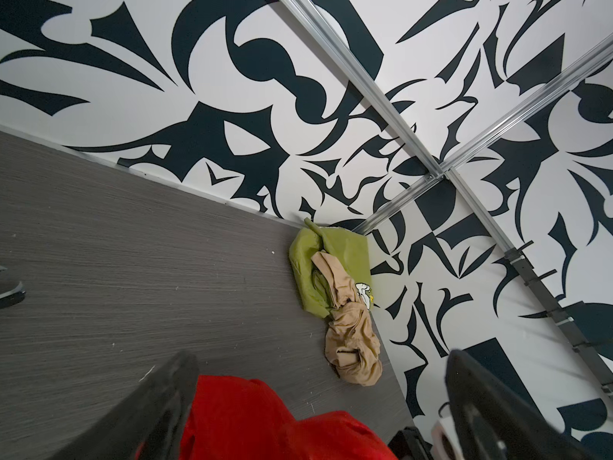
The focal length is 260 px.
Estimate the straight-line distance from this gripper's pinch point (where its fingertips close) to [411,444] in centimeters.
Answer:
25.3

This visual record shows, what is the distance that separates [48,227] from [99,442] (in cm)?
44.4

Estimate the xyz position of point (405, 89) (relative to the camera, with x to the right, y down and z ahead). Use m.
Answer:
(0.228, -0.302, 0.572)

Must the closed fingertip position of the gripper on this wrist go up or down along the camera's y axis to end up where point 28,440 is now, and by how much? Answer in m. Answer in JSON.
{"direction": "down", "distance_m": 0.145}

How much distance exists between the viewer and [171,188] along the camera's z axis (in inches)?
21.66

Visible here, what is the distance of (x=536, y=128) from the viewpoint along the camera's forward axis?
2.313 feet

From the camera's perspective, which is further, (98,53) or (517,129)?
(517,129)

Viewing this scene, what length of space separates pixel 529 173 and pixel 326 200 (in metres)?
0.586

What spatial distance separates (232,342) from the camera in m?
0.471

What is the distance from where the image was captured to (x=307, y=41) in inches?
17.35

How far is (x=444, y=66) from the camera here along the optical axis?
1.811 feet

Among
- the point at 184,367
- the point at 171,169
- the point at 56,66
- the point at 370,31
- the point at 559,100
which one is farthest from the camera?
the point at 559,100

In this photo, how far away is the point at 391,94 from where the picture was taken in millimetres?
571

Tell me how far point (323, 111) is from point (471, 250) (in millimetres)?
590

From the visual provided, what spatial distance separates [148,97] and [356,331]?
64.9cm

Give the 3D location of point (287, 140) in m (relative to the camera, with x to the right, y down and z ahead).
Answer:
(-0.044, -0.197, 0.601)

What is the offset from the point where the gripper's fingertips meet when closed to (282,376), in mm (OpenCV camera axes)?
(-48, 216, 413)

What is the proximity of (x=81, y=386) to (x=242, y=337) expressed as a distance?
0.744 feet

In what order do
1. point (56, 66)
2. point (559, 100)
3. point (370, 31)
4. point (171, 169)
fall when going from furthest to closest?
point (559, 100), point (171, 169), point (370, 31), point (56, 66)

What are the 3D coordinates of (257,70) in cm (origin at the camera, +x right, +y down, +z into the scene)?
(-8.8, -27.0, 45.9)

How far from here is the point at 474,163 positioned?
800mm

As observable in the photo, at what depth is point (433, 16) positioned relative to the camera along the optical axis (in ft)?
1.498

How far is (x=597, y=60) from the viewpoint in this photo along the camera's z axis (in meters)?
0.624

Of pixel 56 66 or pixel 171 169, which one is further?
pixel 171 169

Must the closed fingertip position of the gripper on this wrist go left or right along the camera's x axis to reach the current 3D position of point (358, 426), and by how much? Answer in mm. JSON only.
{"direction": "right", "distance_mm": 49}

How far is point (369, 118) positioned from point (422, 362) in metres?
0.701

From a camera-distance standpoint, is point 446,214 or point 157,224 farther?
point 446,214
